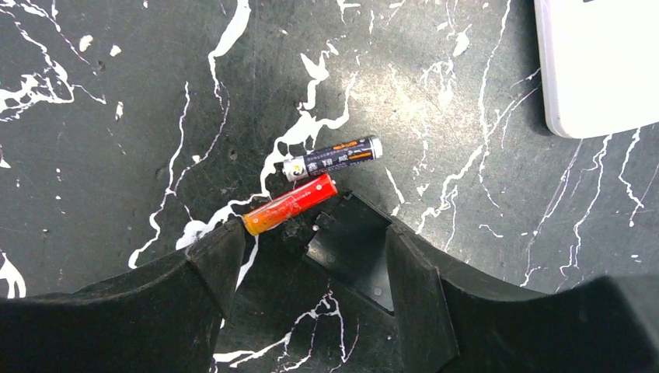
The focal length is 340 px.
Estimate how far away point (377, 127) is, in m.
0.147
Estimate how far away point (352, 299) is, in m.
0.166
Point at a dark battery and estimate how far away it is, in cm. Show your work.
Pixel: (332, 158)
Edges: (282, 172), (381, 144)
Size in the image = √((381 − 282)² + (172 − 144)²) = 103 px
True size ≈ 4.3 cm
Depth = focal length × true size / size in the image = 340 × 4.3 / 103 = 14.2 cm
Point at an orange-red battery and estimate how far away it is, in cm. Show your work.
Pixel: (316, 190)
Edges: (245, 227), (332, 183)
Size in the image = √((332 − 245)² + (227 − 183)²) = 97 px
True size ≈ 4.3 cm
Depth = focal length × true size / size in the image = 340 × 4.3 / 97 = 15.1 cm
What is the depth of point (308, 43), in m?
0.139
